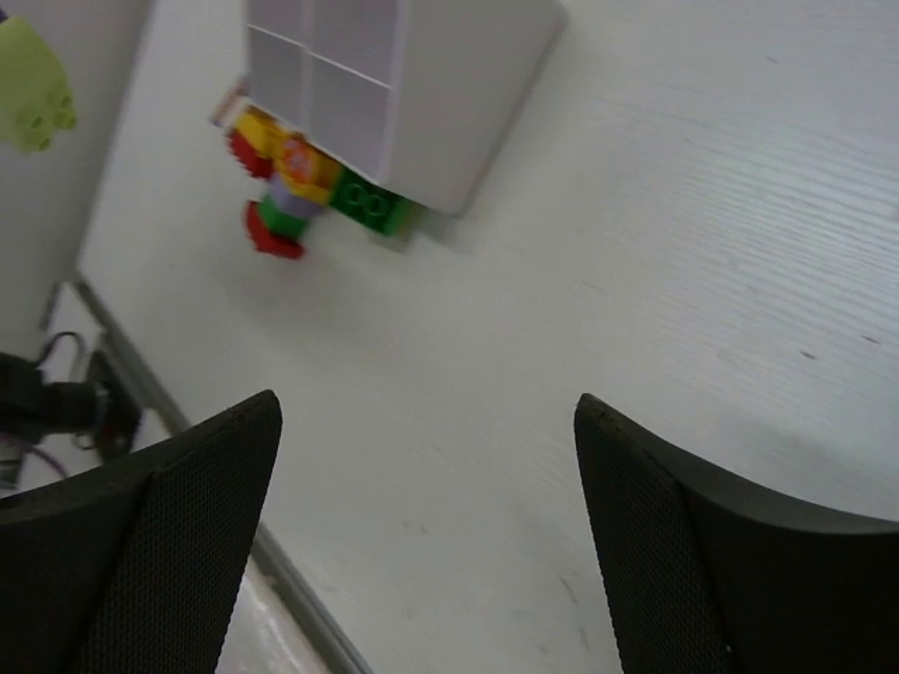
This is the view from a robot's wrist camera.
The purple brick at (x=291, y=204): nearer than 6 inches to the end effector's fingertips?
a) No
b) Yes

a

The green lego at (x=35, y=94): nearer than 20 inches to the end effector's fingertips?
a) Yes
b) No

a

